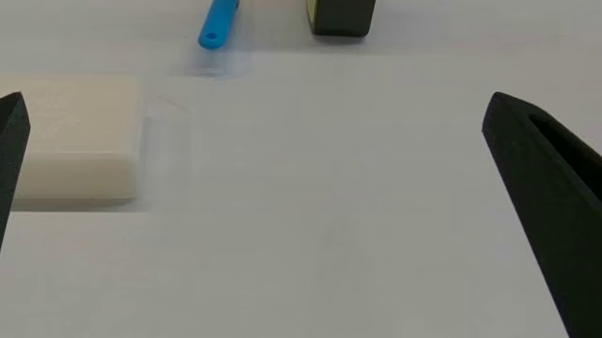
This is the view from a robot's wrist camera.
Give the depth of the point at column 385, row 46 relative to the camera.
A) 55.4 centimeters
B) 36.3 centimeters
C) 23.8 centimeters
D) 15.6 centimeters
B) 36.3 centimeters
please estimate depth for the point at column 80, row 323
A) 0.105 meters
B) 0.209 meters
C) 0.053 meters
B) 0.209 meters
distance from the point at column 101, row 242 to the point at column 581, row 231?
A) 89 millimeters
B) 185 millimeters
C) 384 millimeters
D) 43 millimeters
B) 185 millimeters
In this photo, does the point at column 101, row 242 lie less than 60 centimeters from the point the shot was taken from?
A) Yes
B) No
A) Yes
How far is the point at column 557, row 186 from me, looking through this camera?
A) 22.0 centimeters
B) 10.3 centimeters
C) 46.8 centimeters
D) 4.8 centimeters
B) 10.3 centimeters
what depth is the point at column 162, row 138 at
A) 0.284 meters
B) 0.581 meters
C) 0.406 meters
A) 0.284 meters
